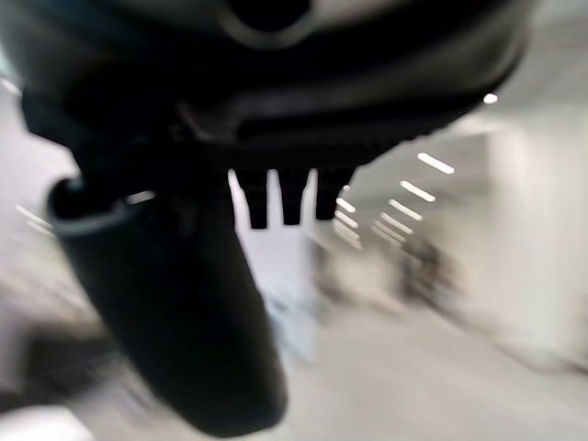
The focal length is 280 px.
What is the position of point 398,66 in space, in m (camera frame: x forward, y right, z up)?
(0.048, 0.018, 0.028)

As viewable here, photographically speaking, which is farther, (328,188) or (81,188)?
(328,188)

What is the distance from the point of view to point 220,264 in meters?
0.065

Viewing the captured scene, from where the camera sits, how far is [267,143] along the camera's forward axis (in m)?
0.061

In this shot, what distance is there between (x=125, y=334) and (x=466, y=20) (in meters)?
0.094

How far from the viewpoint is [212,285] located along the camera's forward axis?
6.5 centimetres

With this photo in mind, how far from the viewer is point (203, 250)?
62 mm

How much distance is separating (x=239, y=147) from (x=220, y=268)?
0.028m

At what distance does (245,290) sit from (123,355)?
0.121 ft

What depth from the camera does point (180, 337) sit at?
0.221ft

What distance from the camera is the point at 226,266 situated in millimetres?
67

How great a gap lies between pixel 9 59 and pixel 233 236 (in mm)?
51

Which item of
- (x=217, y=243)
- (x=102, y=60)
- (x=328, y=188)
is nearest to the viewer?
(x=102, y=60)

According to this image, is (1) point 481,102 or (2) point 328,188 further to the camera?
(2) point 328,188

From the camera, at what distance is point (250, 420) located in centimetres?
8.6

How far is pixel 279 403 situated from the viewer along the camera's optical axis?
0.091m

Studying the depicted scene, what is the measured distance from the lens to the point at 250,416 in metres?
0.086

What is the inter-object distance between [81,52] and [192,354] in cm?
6.5

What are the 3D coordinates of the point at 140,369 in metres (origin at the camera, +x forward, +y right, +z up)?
(0.074, -0.041, -0.037)

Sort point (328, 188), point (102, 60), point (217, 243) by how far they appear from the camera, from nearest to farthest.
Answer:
1. point (102, 60)
2. point (217, 243)
3. point (328, 188)

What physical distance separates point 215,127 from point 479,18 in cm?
4.9

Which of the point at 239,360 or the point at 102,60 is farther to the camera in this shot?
the point at 239,360

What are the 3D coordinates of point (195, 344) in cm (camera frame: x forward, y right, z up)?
(6.9, -2.4, -2.9)
